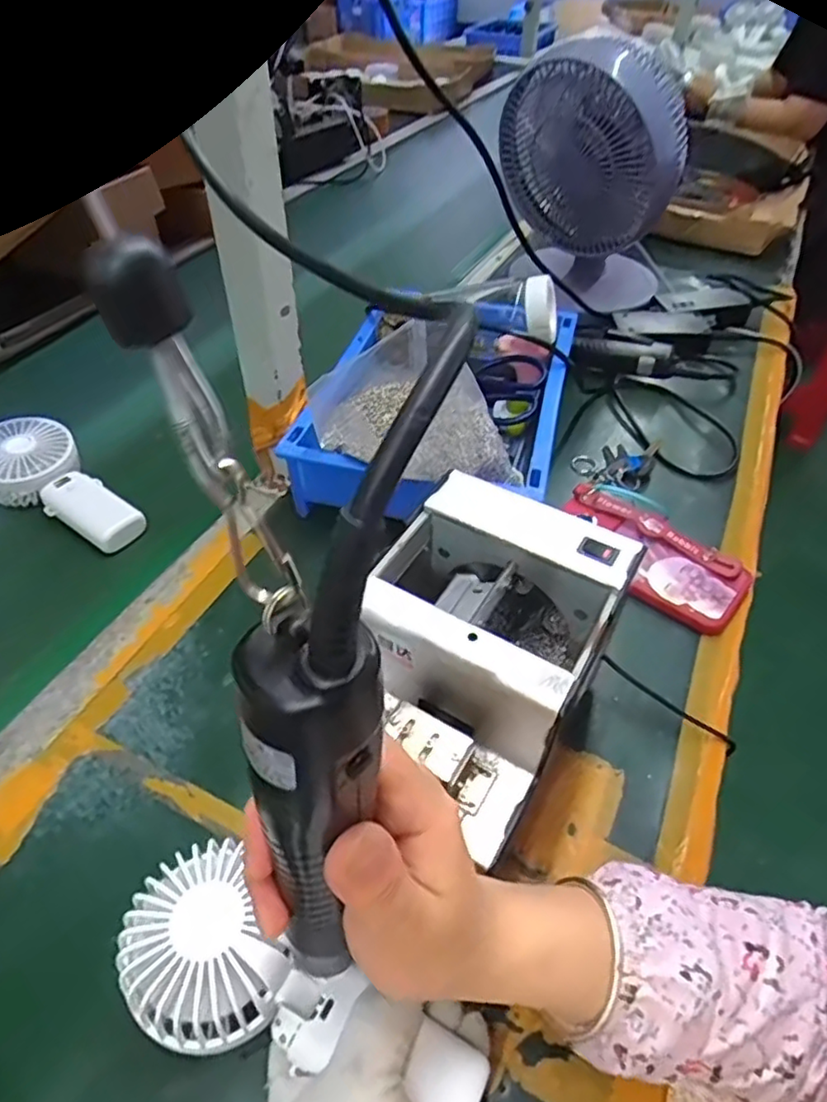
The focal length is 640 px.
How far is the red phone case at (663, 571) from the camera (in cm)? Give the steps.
Edges: (564, 505), (739, 609)
Real span ≈ 17.1 cm
Apparent span = √((739 − 564)² + (609 − 505)²) = 204 px
Distance = focal length × real span ÷ apparent span = 640 × 17.1 ÷ 204 = 53.6 cm
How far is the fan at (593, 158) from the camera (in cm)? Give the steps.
Edges: (593, 30), (593, 258)
Real span ≈ 27.4 cm
Apparent span = 258 − 30 = 228 px
Distance = focal length × real span ÷ apparent span = 640 × 27.4 ÷ 228 = 76.9 cm
